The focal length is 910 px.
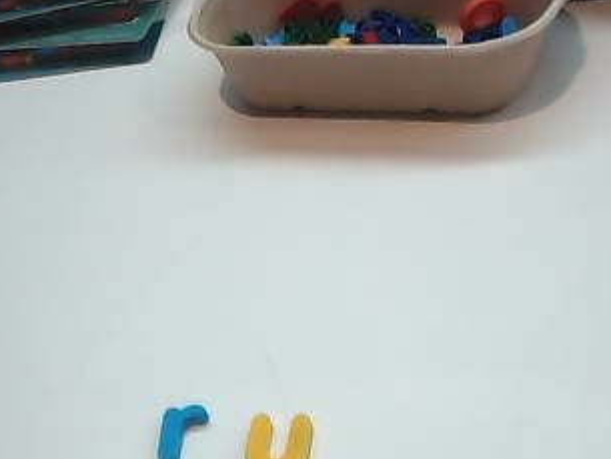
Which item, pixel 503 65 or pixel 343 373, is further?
pixel 503 65

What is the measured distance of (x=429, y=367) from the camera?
0.340 meters

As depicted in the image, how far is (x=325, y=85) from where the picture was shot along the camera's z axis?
1.486 ft

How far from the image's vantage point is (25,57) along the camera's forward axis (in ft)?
1.913

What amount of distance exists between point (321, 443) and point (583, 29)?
0.285 meters

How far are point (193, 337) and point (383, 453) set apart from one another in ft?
0.326

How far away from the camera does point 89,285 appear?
0.410 metres

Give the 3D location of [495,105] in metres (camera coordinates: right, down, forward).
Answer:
(0.092, -0.060, 0.445)

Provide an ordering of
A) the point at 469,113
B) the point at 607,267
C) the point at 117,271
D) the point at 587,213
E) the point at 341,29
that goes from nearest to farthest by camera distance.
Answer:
1. the point at 607,267
2. the point at 587,213
3. the point at 117,271
4. the point at 469,113
5. the point at 341,29

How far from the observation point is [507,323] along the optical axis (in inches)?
13.75

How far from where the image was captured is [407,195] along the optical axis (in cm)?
41.6

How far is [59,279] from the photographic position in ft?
1.371

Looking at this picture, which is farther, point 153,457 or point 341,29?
point 341,29

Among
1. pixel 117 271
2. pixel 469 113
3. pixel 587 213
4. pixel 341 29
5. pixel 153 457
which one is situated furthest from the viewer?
pixel 341 29

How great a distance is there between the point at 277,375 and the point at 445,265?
0.085 meters

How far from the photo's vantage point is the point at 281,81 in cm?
45.9

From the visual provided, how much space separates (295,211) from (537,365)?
0.139 m

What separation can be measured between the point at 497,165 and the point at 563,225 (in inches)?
1.98

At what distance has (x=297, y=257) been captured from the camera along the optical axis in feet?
1.307

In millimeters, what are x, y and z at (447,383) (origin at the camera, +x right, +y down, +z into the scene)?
(52, 56, 333)

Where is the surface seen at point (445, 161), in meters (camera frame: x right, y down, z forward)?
(0.066, -0.032, 0.429)

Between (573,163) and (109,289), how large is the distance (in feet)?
0.707

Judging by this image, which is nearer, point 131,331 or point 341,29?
point 131,331
